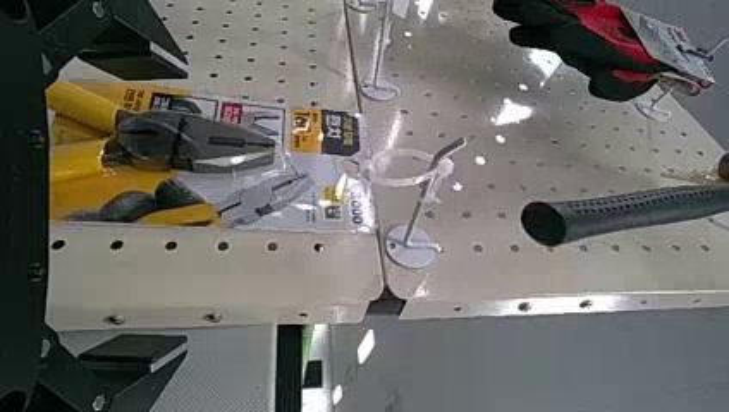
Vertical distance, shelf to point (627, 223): 9 cm.
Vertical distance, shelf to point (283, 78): 0 cm.
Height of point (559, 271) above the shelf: 0 cm.
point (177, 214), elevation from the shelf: 8 cm.
